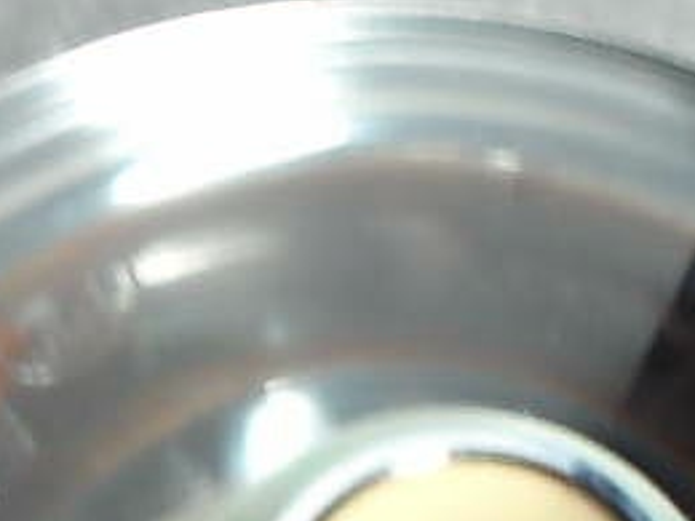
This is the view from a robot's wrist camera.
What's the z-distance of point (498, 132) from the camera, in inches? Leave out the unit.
9
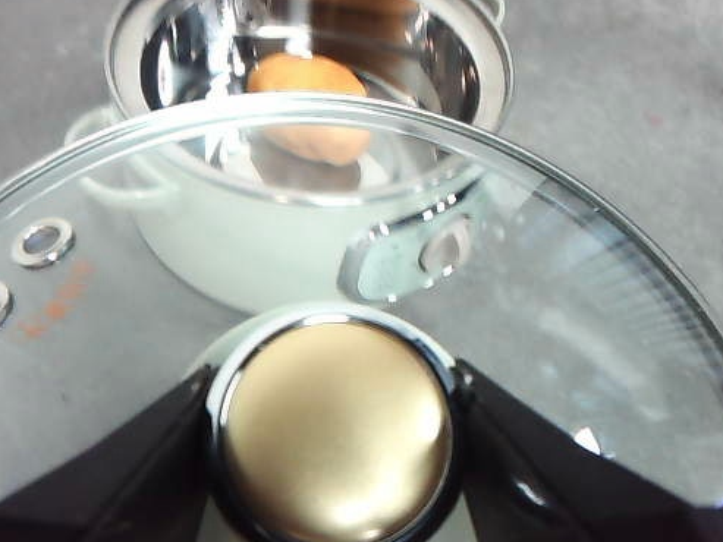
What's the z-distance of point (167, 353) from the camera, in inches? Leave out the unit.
16
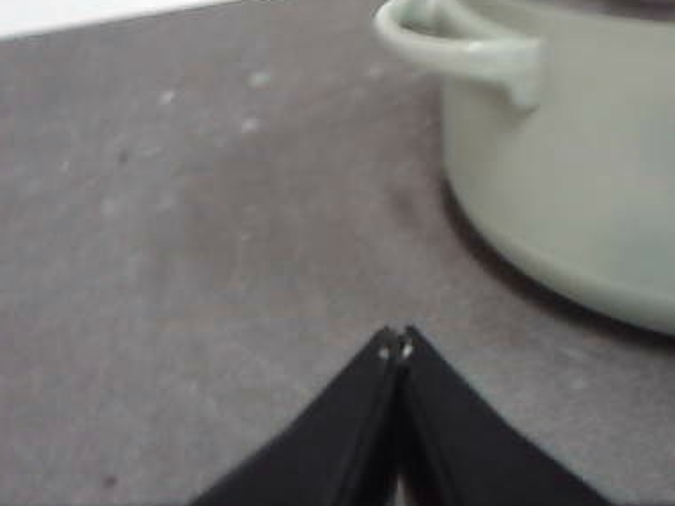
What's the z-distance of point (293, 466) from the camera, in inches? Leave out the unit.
4
